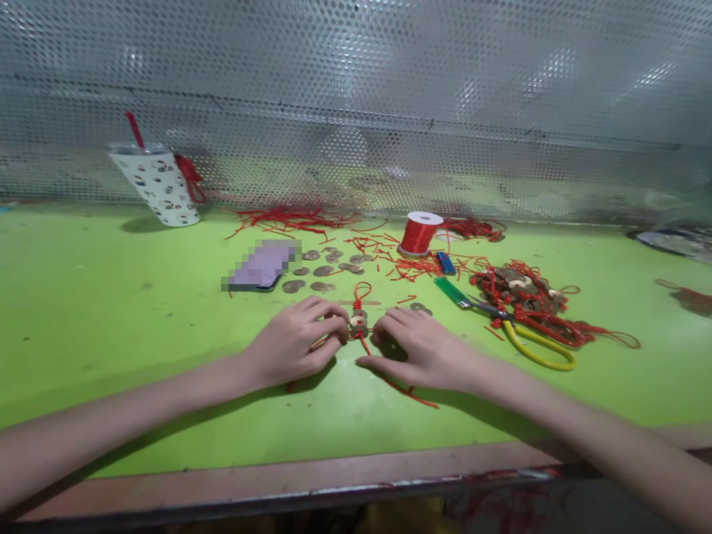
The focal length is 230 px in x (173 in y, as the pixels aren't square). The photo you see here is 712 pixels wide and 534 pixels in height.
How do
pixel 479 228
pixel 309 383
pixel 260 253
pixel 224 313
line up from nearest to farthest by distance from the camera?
1. pixel 309 383
2. pixel 224 313
3. pixel 260 253
4. pixel 479 228

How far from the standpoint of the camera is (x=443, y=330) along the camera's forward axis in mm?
253

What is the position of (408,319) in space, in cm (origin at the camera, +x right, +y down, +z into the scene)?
(6.2, 8.1, 27.0)

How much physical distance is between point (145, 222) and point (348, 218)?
17.15 inches

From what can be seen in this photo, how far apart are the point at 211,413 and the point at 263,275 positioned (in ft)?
0.73

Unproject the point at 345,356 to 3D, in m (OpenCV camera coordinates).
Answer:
(-0.012, 0.139, 0.274)

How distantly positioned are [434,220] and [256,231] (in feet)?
1.22

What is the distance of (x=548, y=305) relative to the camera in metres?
0.36

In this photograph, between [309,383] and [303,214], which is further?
[303,214]

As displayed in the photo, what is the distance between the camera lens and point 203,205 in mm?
577

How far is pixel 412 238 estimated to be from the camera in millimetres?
457

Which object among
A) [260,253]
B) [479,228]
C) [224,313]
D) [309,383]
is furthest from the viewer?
[479,228]

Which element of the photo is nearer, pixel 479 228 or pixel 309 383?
pixel 309 383

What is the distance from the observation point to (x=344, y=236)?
52.4 cm

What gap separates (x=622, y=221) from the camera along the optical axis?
29.43 inches

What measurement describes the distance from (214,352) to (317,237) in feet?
1.08

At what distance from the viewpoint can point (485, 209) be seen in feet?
2.43

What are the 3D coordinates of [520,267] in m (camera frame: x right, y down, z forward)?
(0.317, 0.001, 0.438)

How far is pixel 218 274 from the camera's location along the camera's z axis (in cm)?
39.3

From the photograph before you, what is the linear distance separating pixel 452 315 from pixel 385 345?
0.13m

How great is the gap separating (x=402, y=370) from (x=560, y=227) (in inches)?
31.58

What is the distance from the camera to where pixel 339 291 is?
0.37 metres
